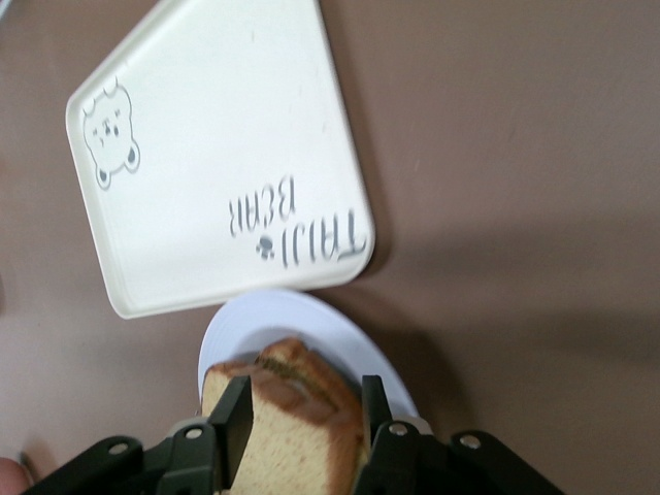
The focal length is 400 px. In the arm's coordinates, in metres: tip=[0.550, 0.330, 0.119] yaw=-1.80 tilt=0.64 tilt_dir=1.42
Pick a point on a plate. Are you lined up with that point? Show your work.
Plate: at (258, 319)
Going straight down, the gripper lands at: (424, 315)
Error right in the image: about -0.122 m
Error up in the image: about -0.018 m
Image right, in the arm's axes = (cos(yaw), sin(yaw)) = (cos(-1.80), sin(-1.80)) = (-0.227, -0.974)
Image up, in the arm's axes = (-sin(yaw), cos(yaw)) = (0.974, -0.227)
Move = error right * image right + error up * image up = -0.122 * (-0.227, -0.974) + (-0.018) * (0.974, -0.227) = (0.010, 0.123) m
Goal = tip + move = (0.550, 0.330) + (0.010, 0.123) = (0.560, 0.453) m
Length of the move = sqrt(0.010^2 + 0.123^2) = 0.123 m
Lined up (within 0.02 m)? 0.123 >= 0.02, so no
